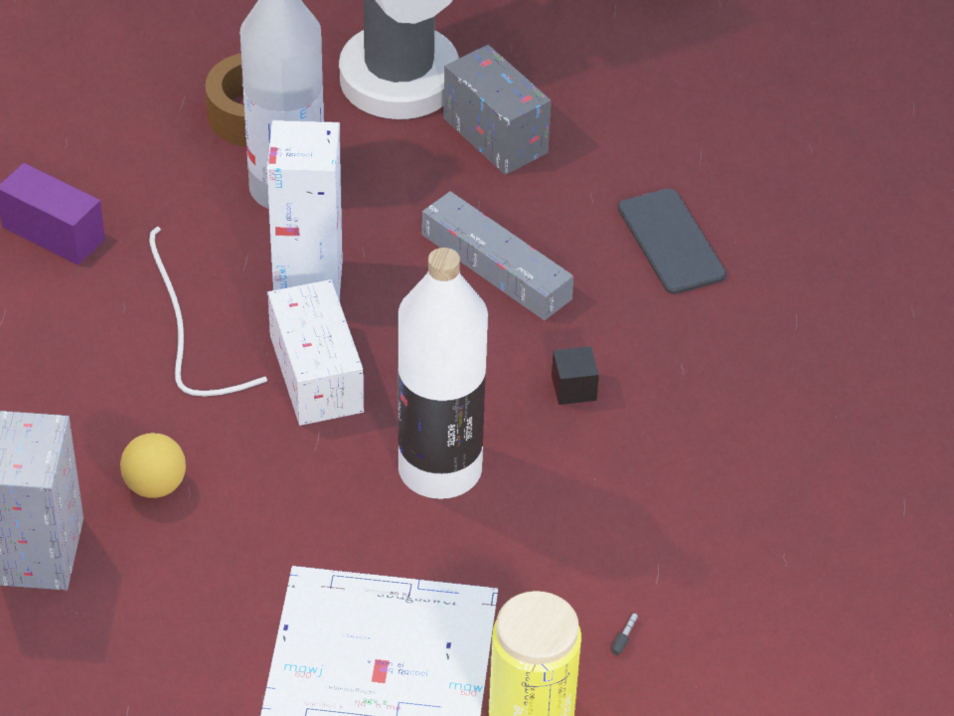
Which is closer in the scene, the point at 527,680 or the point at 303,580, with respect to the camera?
the point at 527,680

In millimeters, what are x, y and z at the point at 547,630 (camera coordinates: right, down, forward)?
(65, 252, 2405)

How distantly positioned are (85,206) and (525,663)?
2.684ft

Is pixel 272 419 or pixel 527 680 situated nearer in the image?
pixel 527 680

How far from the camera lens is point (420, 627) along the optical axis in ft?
8.505

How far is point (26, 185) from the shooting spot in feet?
9.541

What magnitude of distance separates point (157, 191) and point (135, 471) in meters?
0.464

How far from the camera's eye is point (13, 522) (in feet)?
8.325

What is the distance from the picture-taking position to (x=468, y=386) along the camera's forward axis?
258.7 cm

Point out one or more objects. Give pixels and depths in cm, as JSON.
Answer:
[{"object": "phone", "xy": [672, 241], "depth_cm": 295.2}, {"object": "box", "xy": [305, 203], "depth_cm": 276.0}]

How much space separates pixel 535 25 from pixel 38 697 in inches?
44.17

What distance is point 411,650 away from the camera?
257.3 cm

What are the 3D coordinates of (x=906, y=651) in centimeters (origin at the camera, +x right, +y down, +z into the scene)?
(42.7, 29.2, 258.6)

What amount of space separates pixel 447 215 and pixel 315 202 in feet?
0.716

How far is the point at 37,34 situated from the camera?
10.423 feet

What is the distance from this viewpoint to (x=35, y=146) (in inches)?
119.85

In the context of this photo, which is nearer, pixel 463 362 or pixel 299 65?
pixel 463 362

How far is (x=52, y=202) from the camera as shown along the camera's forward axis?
2.891 metres
